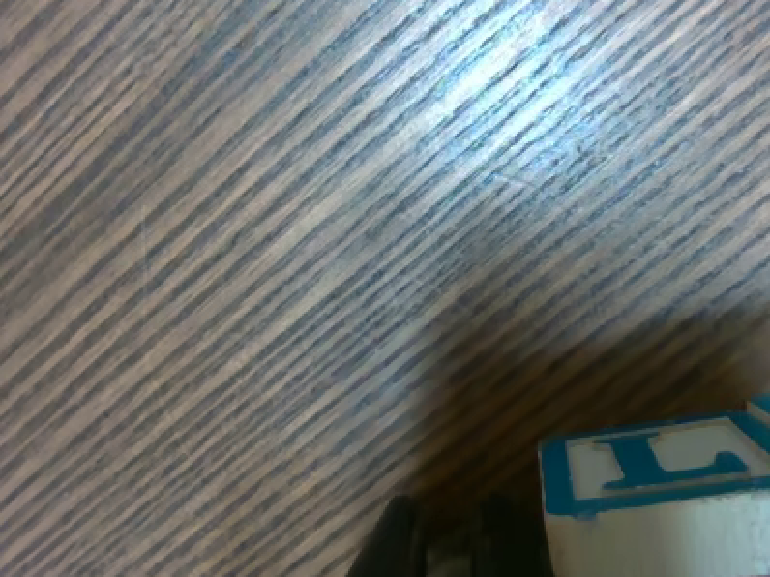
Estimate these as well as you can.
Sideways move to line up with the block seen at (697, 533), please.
It comes to 2.8 cm right.
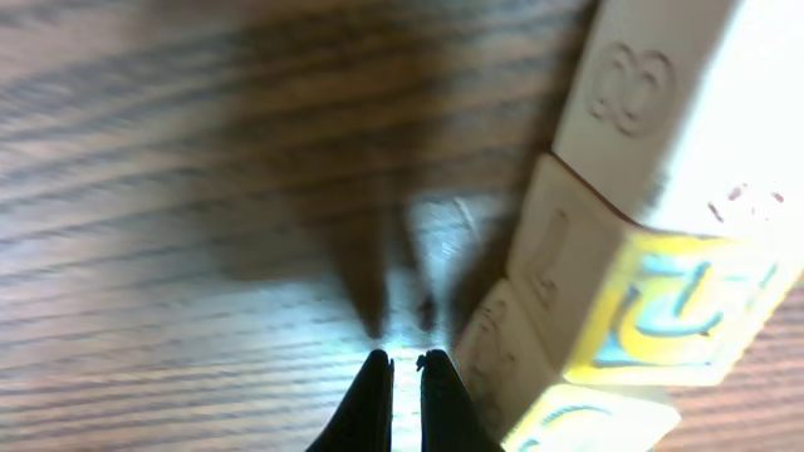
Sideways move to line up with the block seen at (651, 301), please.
It comes to 3.7 cm right.
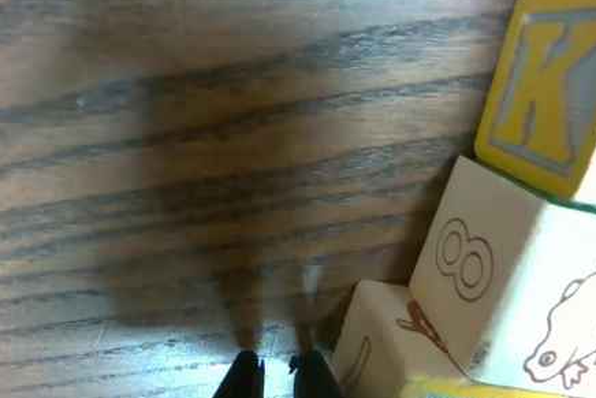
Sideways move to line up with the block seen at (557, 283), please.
It comes to 4.1 cm right.
